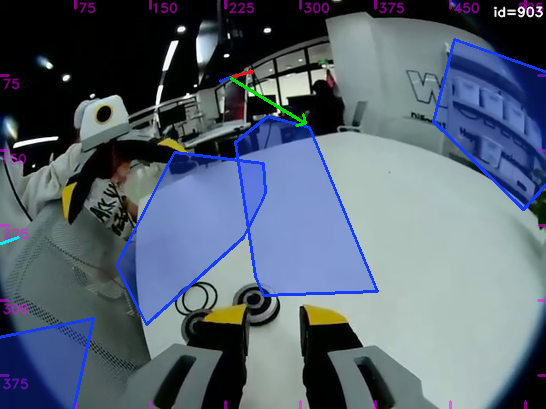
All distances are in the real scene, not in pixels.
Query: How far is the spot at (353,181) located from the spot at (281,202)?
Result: 0.179m
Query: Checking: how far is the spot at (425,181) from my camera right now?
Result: 0.351m
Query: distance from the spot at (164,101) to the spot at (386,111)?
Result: 5.025m
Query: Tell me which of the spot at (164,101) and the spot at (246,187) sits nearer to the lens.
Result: the spot at (246,187)
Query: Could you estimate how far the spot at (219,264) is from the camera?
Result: 0.217m
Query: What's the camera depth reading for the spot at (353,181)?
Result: 0.374m
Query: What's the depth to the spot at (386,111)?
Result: 1.532m
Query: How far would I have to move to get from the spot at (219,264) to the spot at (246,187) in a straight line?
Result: 0.220m
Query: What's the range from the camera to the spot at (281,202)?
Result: 0.326m
